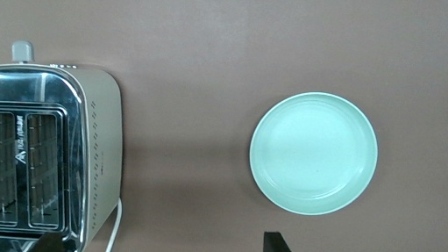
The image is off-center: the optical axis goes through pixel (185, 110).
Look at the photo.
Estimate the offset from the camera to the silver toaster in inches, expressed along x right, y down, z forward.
(-7.2, 2.4, 16.5)
